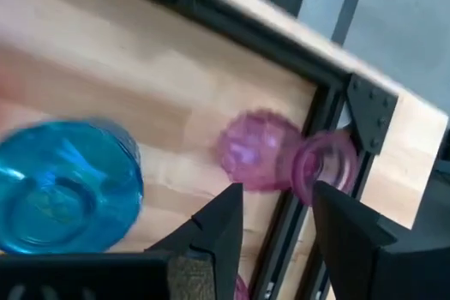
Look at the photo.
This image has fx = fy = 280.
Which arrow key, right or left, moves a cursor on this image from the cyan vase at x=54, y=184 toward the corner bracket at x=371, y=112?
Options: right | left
right

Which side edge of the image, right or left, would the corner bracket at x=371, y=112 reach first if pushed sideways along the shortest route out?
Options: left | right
right

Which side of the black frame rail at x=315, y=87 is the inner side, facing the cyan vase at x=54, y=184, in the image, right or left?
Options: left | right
left

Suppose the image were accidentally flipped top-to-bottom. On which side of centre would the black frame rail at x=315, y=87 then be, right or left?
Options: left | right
right

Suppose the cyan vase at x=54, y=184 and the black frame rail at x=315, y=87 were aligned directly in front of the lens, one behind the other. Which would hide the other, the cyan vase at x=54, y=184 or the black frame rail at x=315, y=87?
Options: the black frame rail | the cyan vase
the cyan vase

